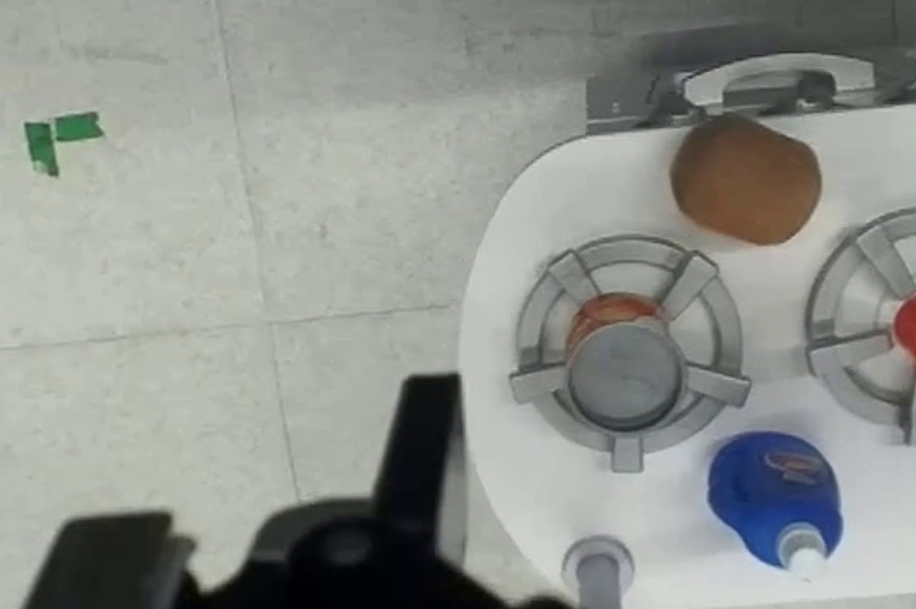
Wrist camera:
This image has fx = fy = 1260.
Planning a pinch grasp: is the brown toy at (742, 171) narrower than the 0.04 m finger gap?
nope
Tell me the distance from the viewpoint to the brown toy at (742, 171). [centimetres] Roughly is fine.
64 cm
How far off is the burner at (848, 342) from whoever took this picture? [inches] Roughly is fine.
29 in
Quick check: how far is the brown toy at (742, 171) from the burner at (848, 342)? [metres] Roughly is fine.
0.14 m
